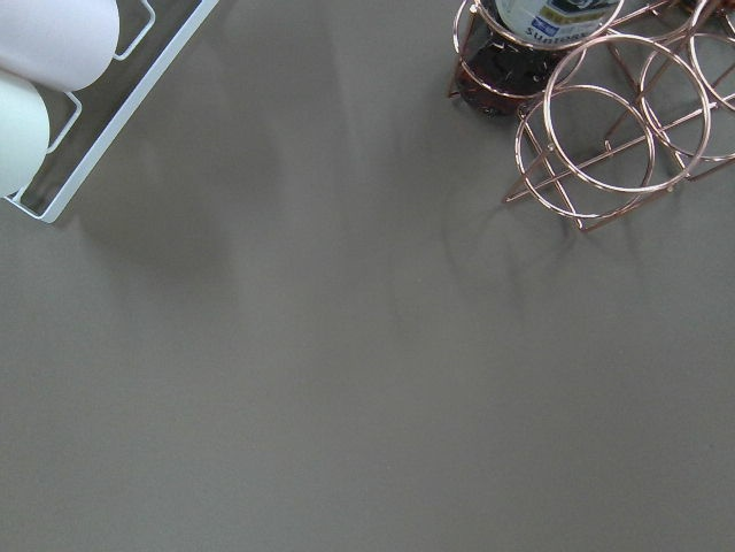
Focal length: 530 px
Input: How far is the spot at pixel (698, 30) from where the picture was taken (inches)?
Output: 16.0 in
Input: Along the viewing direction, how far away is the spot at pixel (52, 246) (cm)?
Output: 38.9 cm
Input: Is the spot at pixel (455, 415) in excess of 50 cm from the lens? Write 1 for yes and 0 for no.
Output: 0
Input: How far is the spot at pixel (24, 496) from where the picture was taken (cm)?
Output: 36.8 cm
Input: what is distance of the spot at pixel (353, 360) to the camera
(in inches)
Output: 14.9 in
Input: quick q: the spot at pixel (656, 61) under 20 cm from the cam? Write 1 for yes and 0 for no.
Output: 0
